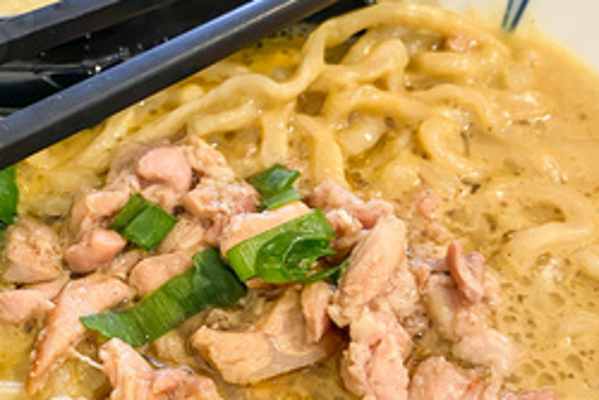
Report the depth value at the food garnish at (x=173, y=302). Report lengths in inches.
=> 11.0 in from the camera.
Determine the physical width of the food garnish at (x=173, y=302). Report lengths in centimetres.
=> Roughly 0.8 cm.
